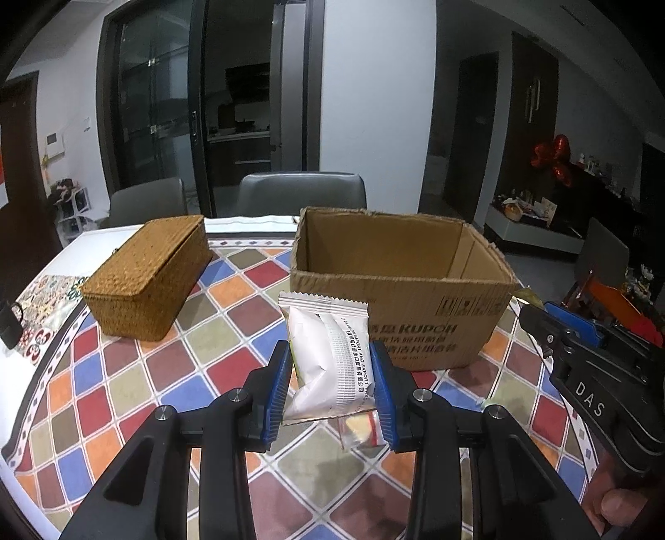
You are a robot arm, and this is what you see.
[request] What is the distance between the camera and point 202,251? Round it.
[reply] 45 centimeters
[request] In this picture, how far from the camera is point 151,173? Round it.
[reply] 134 centimeters
[request] Point 124,389 is it farther from camera than point 513,224? Write 1 for yes and 0 for no.
[reply] 0
[request] how far between point 124,389 and point 213,106
Round it.
[reply] 388 centimeters
